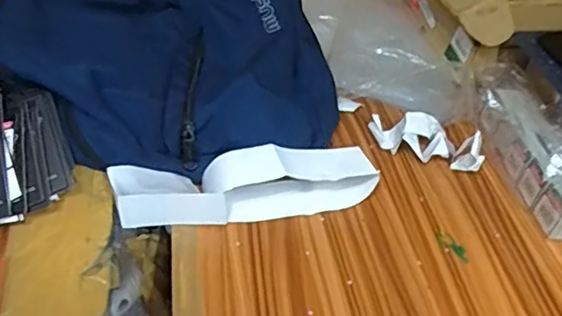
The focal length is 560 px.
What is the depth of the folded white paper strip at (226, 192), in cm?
60.5
